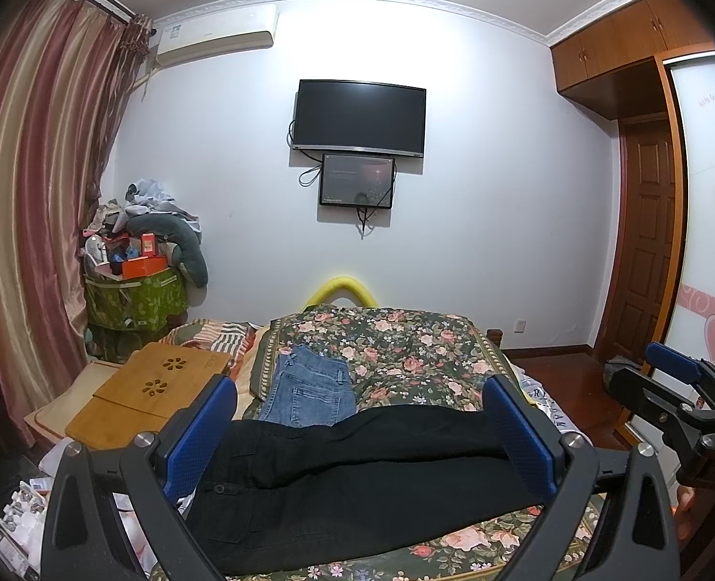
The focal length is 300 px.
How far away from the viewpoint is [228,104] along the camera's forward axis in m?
1.422

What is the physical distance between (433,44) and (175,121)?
172.9 centimetres

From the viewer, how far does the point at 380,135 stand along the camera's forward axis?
1.473m

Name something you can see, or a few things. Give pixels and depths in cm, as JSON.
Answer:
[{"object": "floral bedspread", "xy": [406, 348], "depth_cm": 90.5}, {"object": "wooden lap desk", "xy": [151, 392], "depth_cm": 61.5}]

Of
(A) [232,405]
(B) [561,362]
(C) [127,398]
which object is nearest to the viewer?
(A) [232,405]

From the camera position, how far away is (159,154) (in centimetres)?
145.8

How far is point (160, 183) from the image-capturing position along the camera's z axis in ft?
4.955

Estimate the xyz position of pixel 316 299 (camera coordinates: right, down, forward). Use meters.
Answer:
(-0.239, 0.051, 1.736)

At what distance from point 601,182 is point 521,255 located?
41.65 inches

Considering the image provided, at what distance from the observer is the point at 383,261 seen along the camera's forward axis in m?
1.742

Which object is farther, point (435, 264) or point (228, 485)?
point (435, 264)

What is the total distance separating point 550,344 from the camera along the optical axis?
200.6cm

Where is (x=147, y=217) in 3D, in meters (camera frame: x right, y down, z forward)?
(-1.194, -0.415, 1.339)

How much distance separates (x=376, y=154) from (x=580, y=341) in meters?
2.265

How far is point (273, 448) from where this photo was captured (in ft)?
1.493

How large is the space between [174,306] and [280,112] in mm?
1287

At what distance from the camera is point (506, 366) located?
0.763m

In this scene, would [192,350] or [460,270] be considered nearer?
[192,350]
